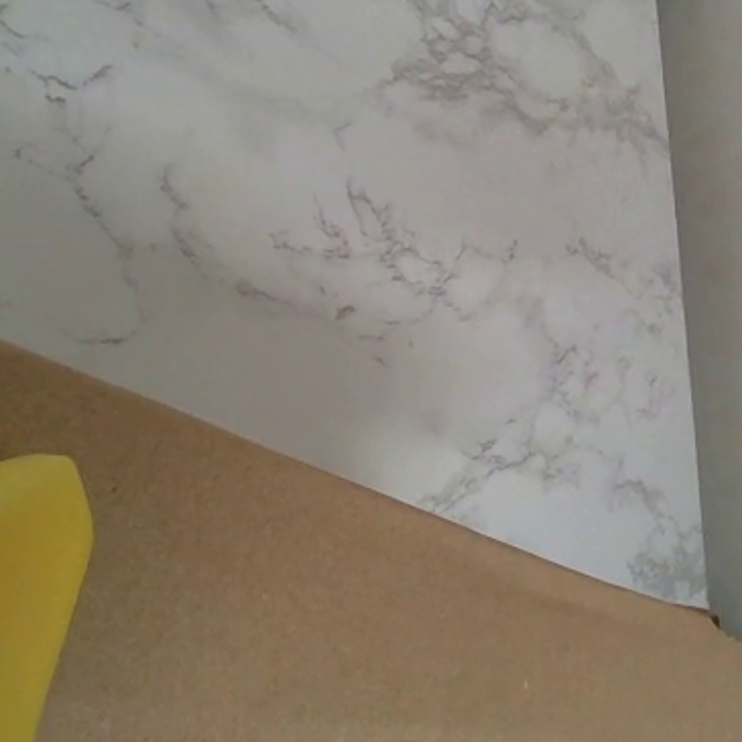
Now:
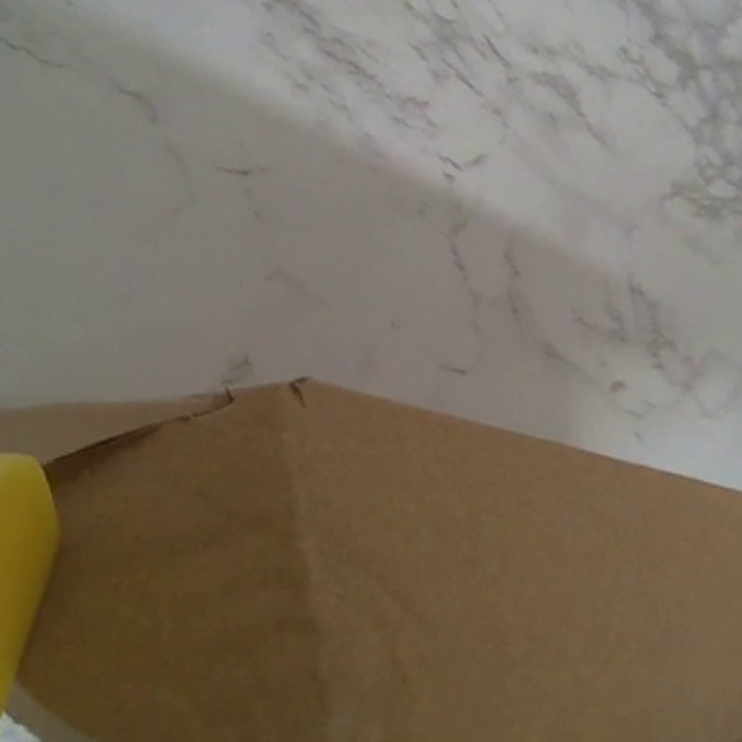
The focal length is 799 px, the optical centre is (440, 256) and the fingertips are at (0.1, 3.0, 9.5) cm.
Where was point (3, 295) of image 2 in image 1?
out of view
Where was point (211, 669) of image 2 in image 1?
out of view
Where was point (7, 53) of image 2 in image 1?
out of view
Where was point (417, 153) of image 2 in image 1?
out of view
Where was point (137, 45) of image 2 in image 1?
out of view
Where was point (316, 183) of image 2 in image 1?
out of view
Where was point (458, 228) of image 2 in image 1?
[82, 165]
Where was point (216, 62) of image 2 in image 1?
out of view
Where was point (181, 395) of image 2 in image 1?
out of view
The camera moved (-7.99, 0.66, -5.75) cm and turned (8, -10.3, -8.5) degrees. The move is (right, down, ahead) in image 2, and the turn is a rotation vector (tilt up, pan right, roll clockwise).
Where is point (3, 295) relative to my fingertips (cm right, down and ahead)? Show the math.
Same point in image 1: out of view, so can't triangulate
Depth ≈ 23.1 cm
Right of the camera ≈ -12.8 cm
Down from the camera ≈ 1.1 cm
From the fingertips = (right, down, depth) - fingertips = (-12.8, 1.1, 23.1) - (0.1, 3.0, 9.5) = (-12.9, -1.9, 13.6) cm
Would closing now pinch that exact spot? no
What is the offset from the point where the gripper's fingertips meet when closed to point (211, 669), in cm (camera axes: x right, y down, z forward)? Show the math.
Same point in image 1: out of view, so can't triangulate
Depth ≈ 10.6 cm
Right of the camera = (x - centre x) × depth / focal length = (211 - 440) × 10.6 / 799 = -3.0 cm
Down from the camera = (y - centre y) × depth / focal length = (669 - 256) × 10.6 / 799 = 5.5 cm
From the fingertips = (right, down, depth) - fingertips = (-3.0, 5.5, 10.6) - (0.1, 3.0, 9.5) = (-3.1, 2.5, 1.1) cm
Would closing now pinch that exact spot? no
